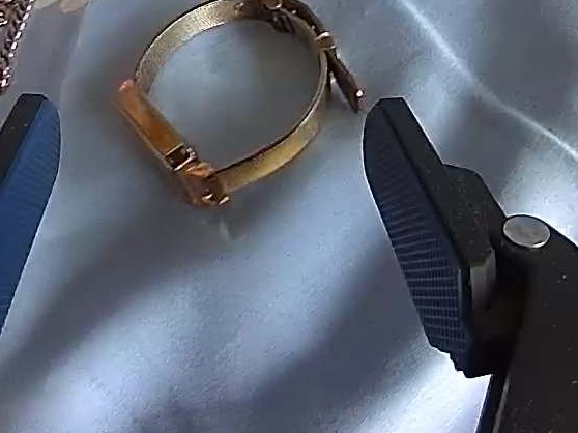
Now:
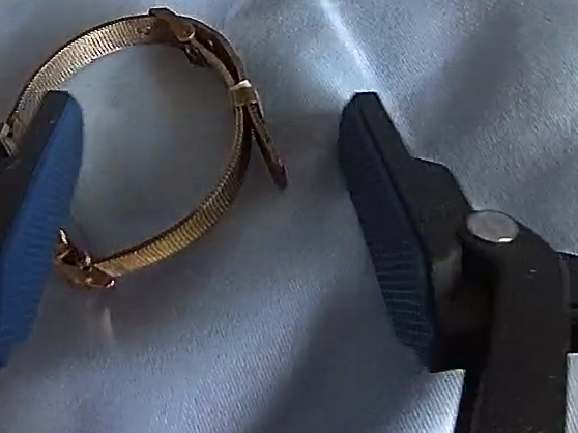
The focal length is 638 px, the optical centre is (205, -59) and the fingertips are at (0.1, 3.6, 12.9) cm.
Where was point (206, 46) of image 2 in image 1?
[292, 12]
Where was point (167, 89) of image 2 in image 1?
[258, 49]
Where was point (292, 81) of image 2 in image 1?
[360, 36]
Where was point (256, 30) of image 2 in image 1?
[329, 2]
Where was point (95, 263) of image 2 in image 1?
[212, 177]
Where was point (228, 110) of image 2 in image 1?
[311, 59]
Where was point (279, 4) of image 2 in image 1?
out of view
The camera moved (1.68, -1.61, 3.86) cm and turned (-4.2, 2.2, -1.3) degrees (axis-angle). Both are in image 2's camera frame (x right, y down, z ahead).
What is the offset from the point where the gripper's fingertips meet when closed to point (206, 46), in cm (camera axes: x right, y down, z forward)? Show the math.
In image 1: (292, 12)
Lens distortion: small
Corrected for the turn = (292, 12) rotated by (4.2, -2.2, 1.3) degrees = (266, -34)
Parallax in y = -34 - 46 = -80 px
Pixels from centre = -34 - (-59) = 25 px
Depth = (focal length * move down - pixels from centre * move ahead) / parallax = (638 * (-1.61) - 25 * 3.86) / (-80) = (-1027.18 - 96.5) / (-80) = -1123.68 / (-80) = 14.0 cm
Right of the camera = (x - centre x) * depth / focal length = (206 - 205) * 14.0 / 638 = 0.0 cm
Down from the camera = (y - centre y) * depth / focal length = (46 - (-59)) * 14.0 / 638 = 2.3 cm
From the fingertips = (right, down, depth) - fingertips = (0.0, 2.3, 14.0) - (0.1, 3.6, 12.9) = (-0.1, -1.3, 1.1) cm
Would the fingertips close on that exact spot? maybe
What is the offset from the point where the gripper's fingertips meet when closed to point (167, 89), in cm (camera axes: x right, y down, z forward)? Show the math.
In image 1: (258, 49)
Lens distortion: small
Corrected for the turn = (258, 49) rotated by (4.2, -2.2, 1.3) degrees = (231, 2)
Parallax in y = 2 - 89 = -87 px
Pixels from centre = 2 - (-59) = 61 px
Depth = (focal length * move down - pixels from centre * move ahead) / parallax = (638 * (-1.61) - 61 * 3.86) / (-87) = (-1027.18 - 235.46) / (-87) = -1262.64 / (-87) = 14.5 cm
Right of the camera = (x - centre x) * depth / focal length = (167 - 205) * 14.5 / 638 = -0.9 cm
Down from the camera = (y - centre y) * depth / focal length = (89 - (-59)) * 14.5 / 638 = 3.4 cm
From the fingertips = (right, down, depth) - fingertips = (-0.9, 3.4, 14.5) - (0.1, 3.6, 12.9) = (-1.0, -0.2, 1.6) cm
Would the fingertips close on that exact spot? no
